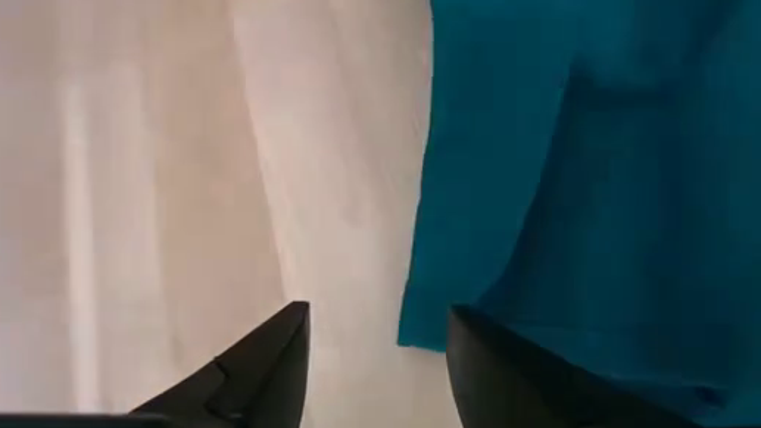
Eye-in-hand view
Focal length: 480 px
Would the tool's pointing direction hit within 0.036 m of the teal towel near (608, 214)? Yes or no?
No.
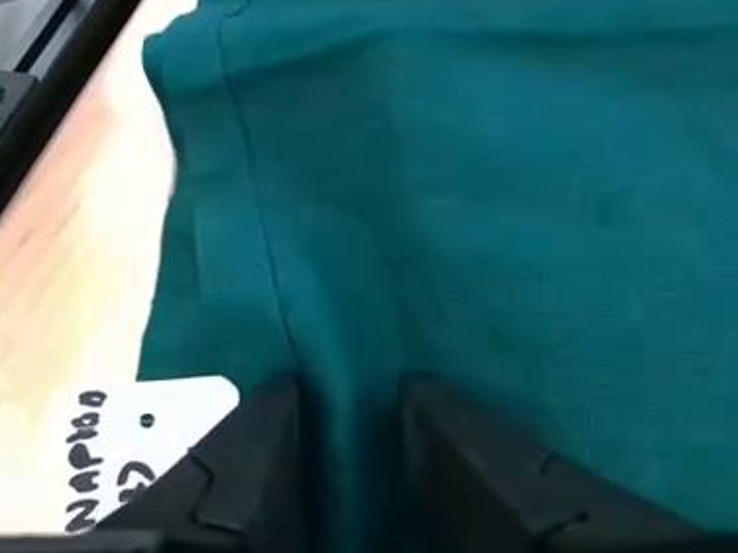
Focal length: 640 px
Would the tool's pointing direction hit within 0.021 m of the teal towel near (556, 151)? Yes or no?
No.
